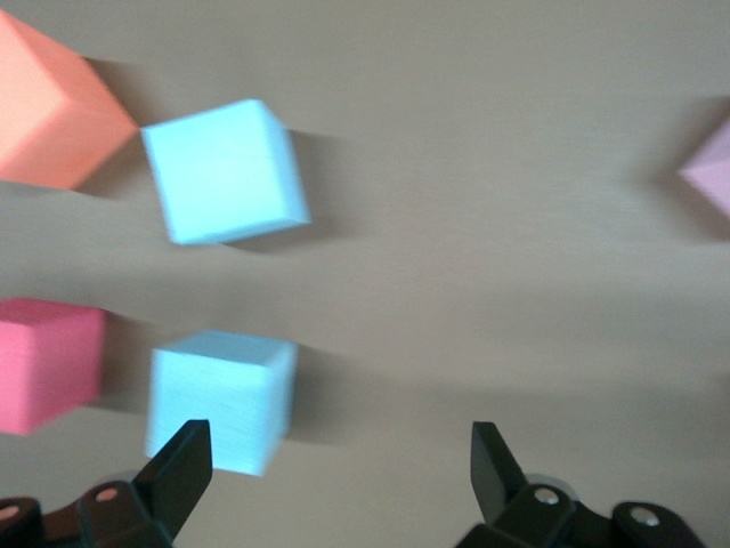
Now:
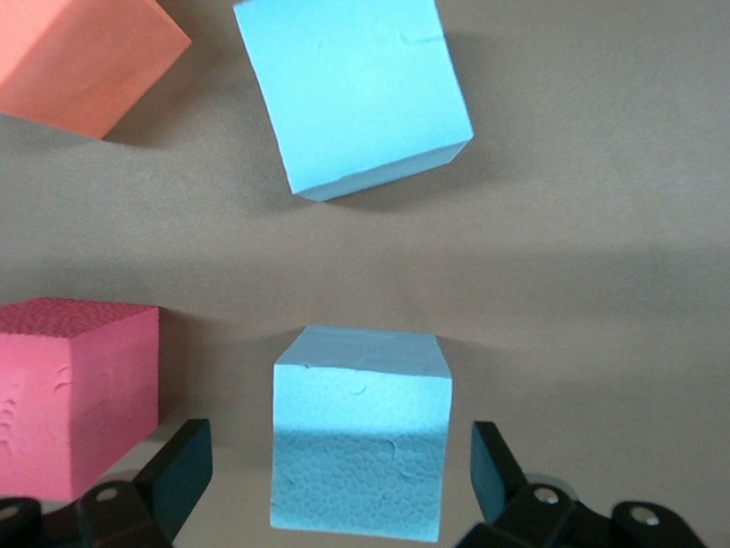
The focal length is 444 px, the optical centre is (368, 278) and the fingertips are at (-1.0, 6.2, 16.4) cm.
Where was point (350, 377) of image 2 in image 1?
[205, 361]
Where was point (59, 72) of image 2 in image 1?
[40, 155]
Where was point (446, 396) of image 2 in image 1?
[268, 379]
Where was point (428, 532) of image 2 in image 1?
[250, 467]
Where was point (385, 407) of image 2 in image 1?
[226, 383]
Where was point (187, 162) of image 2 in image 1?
[129, 209]
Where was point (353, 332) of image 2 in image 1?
[233, 335]
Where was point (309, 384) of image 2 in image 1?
[177, 364]
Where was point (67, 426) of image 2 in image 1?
[28, 386]
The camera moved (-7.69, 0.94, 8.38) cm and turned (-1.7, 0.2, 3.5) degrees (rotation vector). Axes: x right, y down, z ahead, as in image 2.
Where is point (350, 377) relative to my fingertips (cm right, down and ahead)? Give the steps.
Match in image 1: (205, 361)
Lens distortion: small
Corrected for the turn = (205, 361) rotated by (1.7, -0.2, -3.5) degrees = (209, 357)
Shift in x = 209 - 350 = -141 px
Pixels from centre = 209 - 368 = -159 px
Depth = (focal length * move right - pixels from centre * move ahead) / shift = (444 * (-7.69) - (-159) * 8.38) / (-141) = (-3414.36 - (-1332.42)) / (-141) = -2081.94 / (-141) = 14.8 cm
Right of the camera = (x - centre x) * depth / focal length = (350 - 368) * 14.8 / 444 = -0.6 cm
Down from the camera = (y - centre y) * depth / focal length = (377 - 278) * 14.8 / 444 = 3.3 cm
From the fingertips = (right, down, depth) - fingertips = (-0.6, 3.3, 14.8) - (-1.0, 6.2, 16.4) = (0.4, -2.9, -1.6) cm
Would closing now pinch that exact spot? no
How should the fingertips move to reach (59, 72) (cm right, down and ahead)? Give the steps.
Match in image 1: (40, 155)
Lens distortion: small
Corrected for the turn = (40, 155) rotated by (1.7, -0.2, -3.5) degrees = (28, 161)
Shift in y = 161 - 72 = 89 px
Pixels from centre = 161 - 278 = -117 px
Depth = (focal length * move down - pixels from centre * move ahead) / shift = (444 * 0.94 - (-117) * 8.38) / 89 = (417.36 - (-980.46)) / 89 = 1397.82 / 89 = 15.7 cm
Right of the camera: about -11.1 cm
Down from the camera: about -7.4 cm
From the fingertips = (right, down, depth) - fingertips = (-11.1, -7.4, 15.7) - (-1.0, 6.2, 16.4) = (-10.1, -13.6, -0.7) cm
Would closing now pinch that exact spot? no
